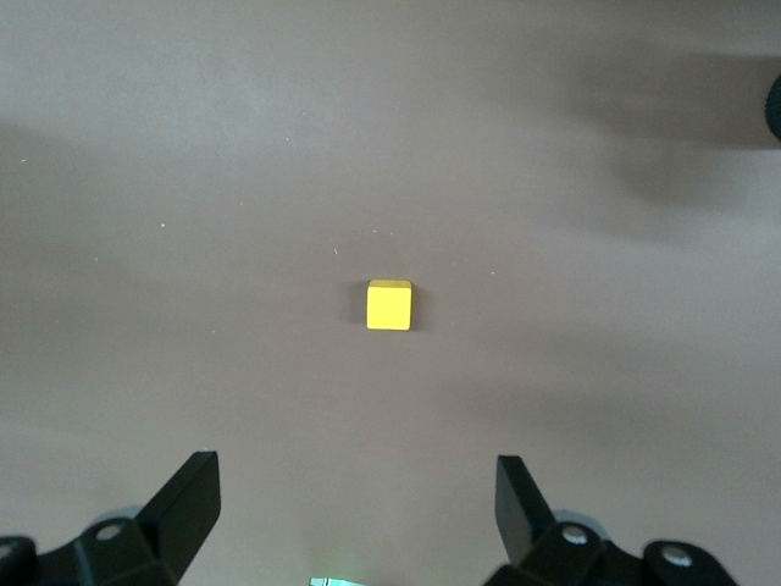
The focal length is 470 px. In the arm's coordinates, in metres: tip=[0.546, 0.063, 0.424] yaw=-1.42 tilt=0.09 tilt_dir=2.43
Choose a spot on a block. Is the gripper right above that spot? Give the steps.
Block: at (388, 298)
Spot straight below the gripper: (404, 288)
Gap right in the picture ≈ -0.018 m
Gap up in the picture ≈ -0.011 m
Picture right, in the arm's axes = (cos(yaw), sin(yaw)) = (cos(-1.42), sin(-1.42)) = (0.150, -0.989)
Picture up, in the arm's axes = (-sin(yaw), cos(yaw)) = (0.989, 0.150)
Move = gap right * picture right + gap up * picture up = -0.018 * (0.150, -0.989) + (-0.011) * (0.989, 0.150) = (-0.014, 0.016) m
Target = tip + move = (0.546, 0.063) + (-0.014, 0.016) = (0.532, 0.079) m
Length of the move = sqrt((-0.014)^2 + 0.016^2) = 0.021 m
Lined up (within 0.02 m)? 0.021 >= 0.02, so no
